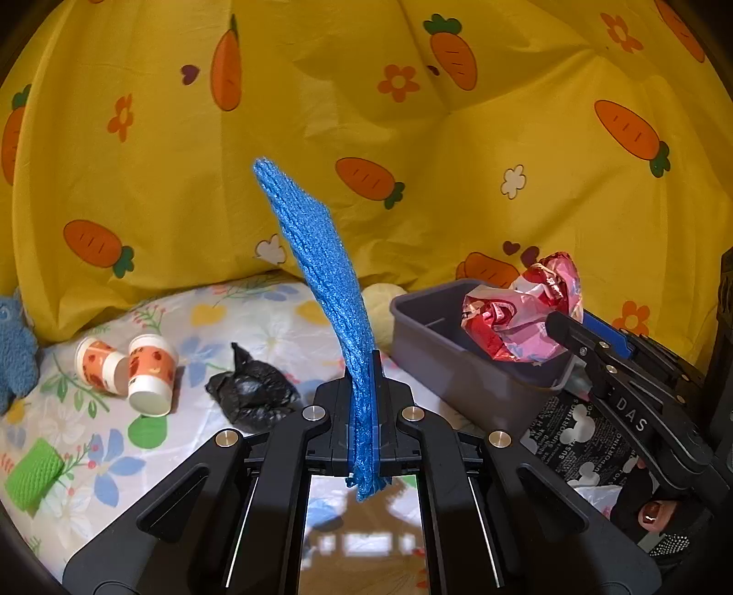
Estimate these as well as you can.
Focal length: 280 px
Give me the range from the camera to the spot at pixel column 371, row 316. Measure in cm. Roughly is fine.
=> 49
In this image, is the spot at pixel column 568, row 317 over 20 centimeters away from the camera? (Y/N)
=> N.
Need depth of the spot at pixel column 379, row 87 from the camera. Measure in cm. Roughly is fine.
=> 43
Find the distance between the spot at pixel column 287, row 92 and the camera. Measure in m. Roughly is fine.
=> 0.40
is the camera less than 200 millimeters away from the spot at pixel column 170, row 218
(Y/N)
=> N.
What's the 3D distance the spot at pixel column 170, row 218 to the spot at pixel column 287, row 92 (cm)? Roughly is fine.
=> 30
